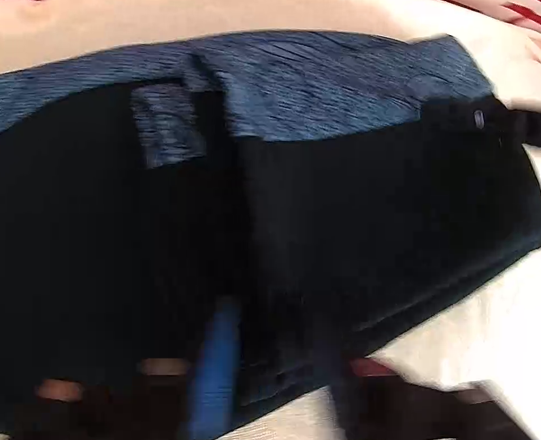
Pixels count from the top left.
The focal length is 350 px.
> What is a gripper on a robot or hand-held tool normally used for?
Grasping and holding objects
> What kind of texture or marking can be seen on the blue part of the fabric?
It has a mottled, streaky pattern of lighter and darker blue.
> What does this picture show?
A dark garment with blue textured trim lies folded on a pale surface, with blurry gripper parts along the bottom edge.
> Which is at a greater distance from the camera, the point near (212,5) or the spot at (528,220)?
the point near (212,5)
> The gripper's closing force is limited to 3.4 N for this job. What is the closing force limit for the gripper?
3.4 N
